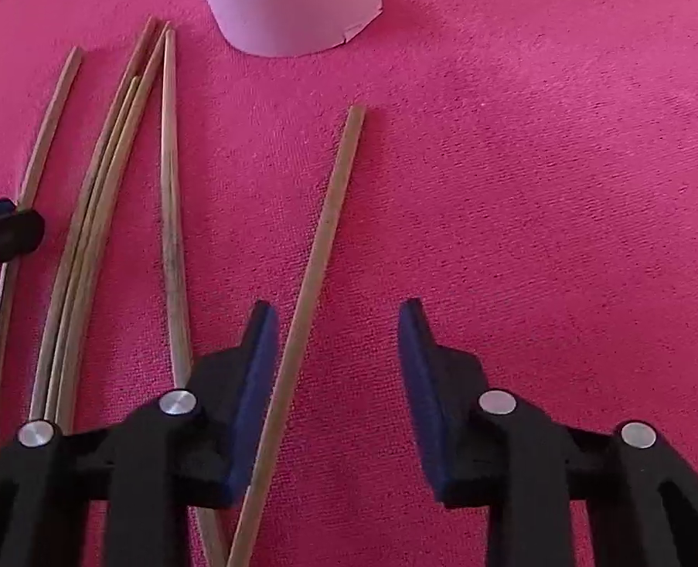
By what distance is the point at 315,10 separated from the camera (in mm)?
167

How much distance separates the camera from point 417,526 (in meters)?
0.129

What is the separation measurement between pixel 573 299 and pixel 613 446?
78 mm

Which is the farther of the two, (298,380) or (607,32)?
(607,32)

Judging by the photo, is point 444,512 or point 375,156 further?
point 375,156

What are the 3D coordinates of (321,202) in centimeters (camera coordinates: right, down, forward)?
(-0.9, -2.8, 16.4)

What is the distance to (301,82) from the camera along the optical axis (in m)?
0.182

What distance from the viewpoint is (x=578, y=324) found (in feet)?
0.462

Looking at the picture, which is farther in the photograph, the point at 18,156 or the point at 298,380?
the point at 18,156

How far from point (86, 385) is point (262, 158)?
108 mm

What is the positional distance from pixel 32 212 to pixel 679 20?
32.0cm

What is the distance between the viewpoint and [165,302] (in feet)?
0.522

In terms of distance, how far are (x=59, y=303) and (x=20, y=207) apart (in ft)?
0.187

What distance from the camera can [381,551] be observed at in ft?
0.419

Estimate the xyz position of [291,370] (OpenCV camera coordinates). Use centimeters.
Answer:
(-1.7, 2.7, 14.6)

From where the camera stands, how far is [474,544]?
0.125m

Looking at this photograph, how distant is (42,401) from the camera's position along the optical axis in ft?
0.491
